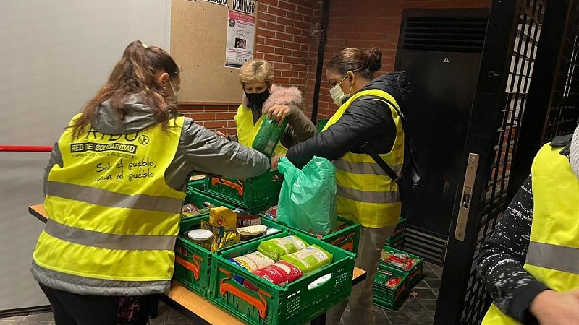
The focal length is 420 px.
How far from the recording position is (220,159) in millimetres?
1468

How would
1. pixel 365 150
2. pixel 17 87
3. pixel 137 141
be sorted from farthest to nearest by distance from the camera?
pixel 17 87
pixel 365 150
pixel 137 141

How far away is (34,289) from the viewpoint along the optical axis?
2.75m

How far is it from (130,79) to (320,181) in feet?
2.71

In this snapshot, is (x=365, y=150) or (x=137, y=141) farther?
(x=365, y=150)

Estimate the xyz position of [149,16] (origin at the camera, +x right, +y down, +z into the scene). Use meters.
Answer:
(-0.95, -0.99, 2.83)

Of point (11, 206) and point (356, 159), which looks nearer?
point (356, 159)

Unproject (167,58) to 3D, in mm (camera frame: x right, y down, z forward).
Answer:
(-450, -383, 1546)

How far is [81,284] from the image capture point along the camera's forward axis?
1331 millimetres

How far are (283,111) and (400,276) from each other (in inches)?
73.7

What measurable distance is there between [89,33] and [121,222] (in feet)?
5.72

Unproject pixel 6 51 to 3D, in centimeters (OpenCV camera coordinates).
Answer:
(-156, -61, 231)

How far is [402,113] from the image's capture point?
2006 millimetres

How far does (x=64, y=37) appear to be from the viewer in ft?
8.20

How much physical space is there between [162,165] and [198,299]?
487mm

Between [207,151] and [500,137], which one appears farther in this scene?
[500,137]

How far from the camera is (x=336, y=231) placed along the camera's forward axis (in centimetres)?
180

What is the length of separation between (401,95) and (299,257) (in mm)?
1018

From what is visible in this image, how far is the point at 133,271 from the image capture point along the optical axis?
4.47 feet

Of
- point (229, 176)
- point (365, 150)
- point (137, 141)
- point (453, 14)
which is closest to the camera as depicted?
point (137, 141)

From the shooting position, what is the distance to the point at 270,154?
1905 mm

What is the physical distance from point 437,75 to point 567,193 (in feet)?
10.1

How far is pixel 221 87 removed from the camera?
3.58m
